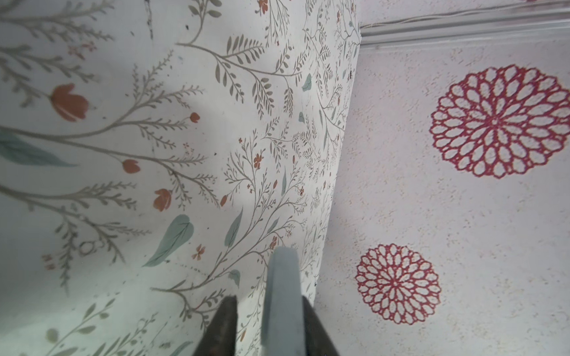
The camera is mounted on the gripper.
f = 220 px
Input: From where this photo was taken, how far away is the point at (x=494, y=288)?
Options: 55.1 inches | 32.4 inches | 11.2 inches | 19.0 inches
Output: 19.0 inches
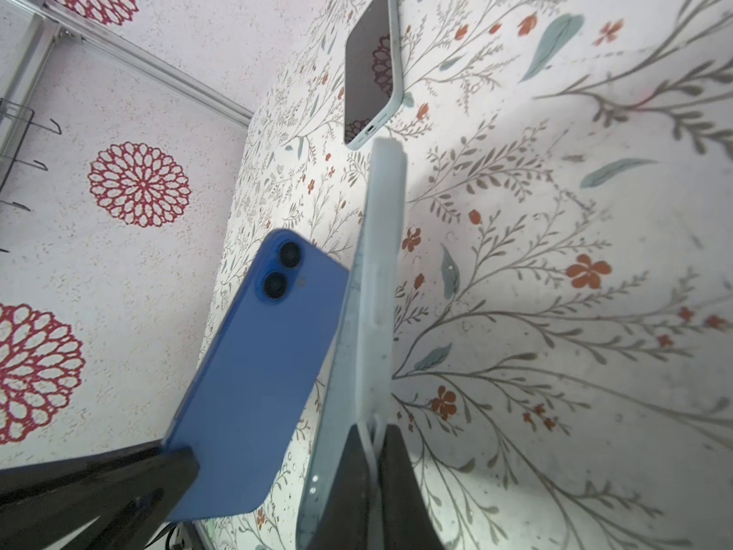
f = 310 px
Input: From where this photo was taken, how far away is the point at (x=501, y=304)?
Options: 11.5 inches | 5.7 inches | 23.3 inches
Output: 5.7 inches
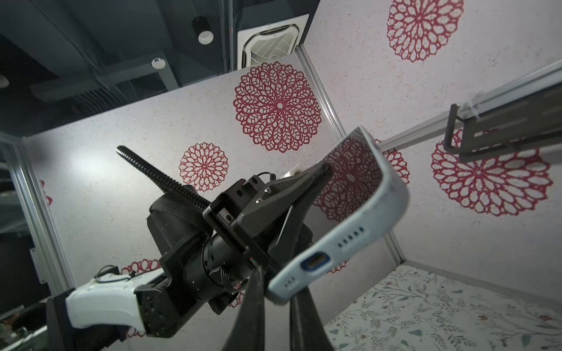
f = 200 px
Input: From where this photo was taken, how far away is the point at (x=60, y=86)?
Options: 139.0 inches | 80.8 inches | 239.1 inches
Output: 80.8 inches
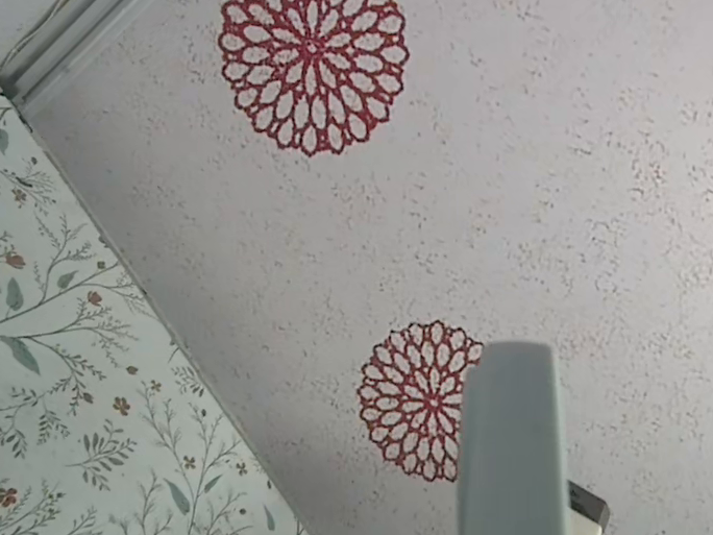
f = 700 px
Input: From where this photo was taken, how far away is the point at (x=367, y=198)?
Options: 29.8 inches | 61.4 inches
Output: 29.8 inches
